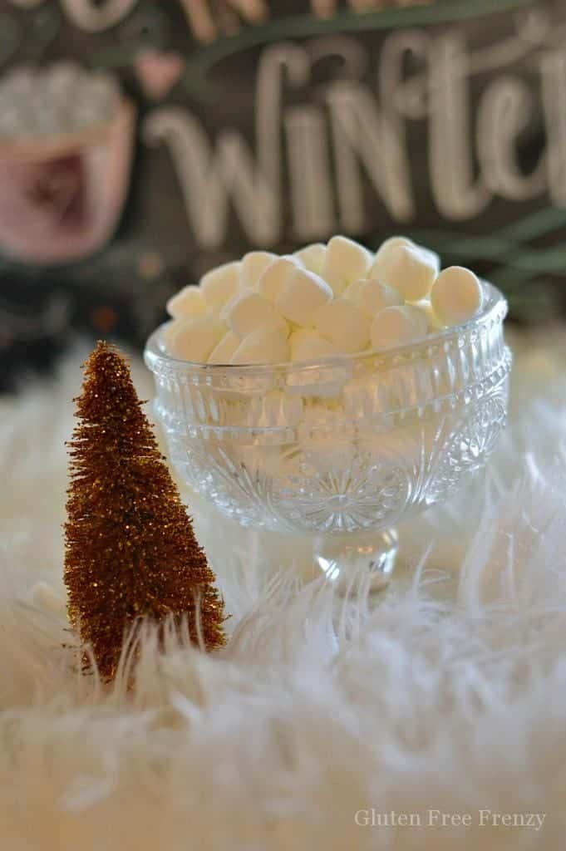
**Question:** Depth reading at the glass pedestal bowl seen at (339, 436), in inches?
**Answer:** 13.8

**Question:** Checking: how far is the gold glitter tree seen at (129, 524) from my camera right now, in inches?
**Answer:** 13.6

**Question:** Work out how far the marshmallow seen at (409, 245) is from the camera's viewpoint. Answer in inches.
**Answer:** 14.9

**Question:** Now find how far the bowl rim seen at (335, 361) is from the glass pedestal bowl seen at (339, 436). Answer in inches.
**Answer:** 0.8

**Question:** I need the actual distance from the marshmallow seen at (409, 245) to the gold glitter tree seen at (129, 524), not the on-screen one. Answer in inches.
**Answer:** 4.3

**Question:** If I'm looking through this camera, how far away is the bowl rim seen at (335, 361), in inches?
**Answer:** 13.7

**Question:** What distance is the spot at (284, 648) from the camera at, in inches?
**Answer:** 13.4

